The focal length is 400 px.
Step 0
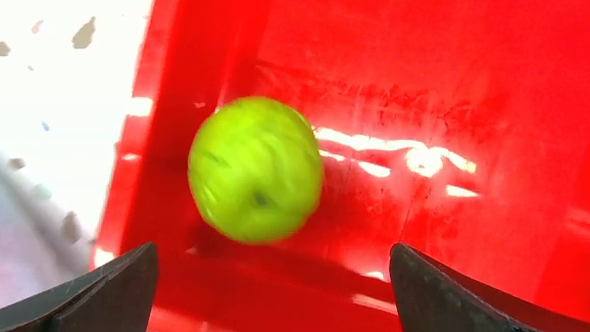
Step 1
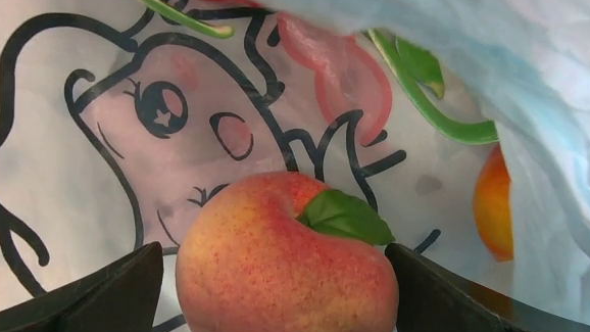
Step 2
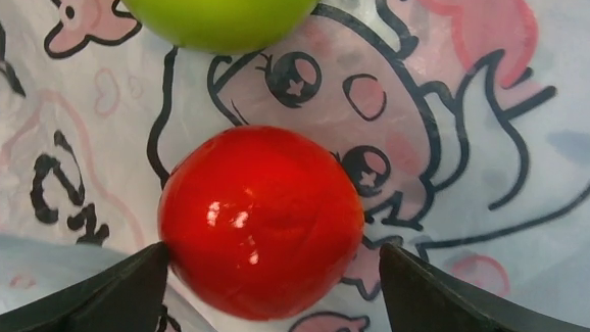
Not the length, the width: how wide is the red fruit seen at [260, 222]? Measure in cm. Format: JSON {"result_cm": 7.2}
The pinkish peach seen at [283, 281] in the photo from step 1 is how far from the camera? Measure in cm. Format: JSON {"result_cm": 11.1}
